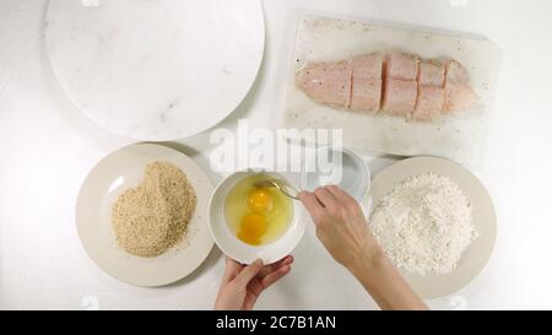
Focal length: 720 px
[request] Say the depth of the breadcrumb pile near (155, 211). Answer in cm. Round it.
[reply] 103
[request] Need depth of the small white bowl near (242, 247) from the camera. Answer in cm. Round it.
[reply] 103
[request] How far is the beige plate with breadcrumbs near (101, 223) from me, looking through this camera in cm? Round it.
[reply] 104
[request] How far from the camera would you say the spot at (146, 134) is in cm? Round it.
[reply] 104
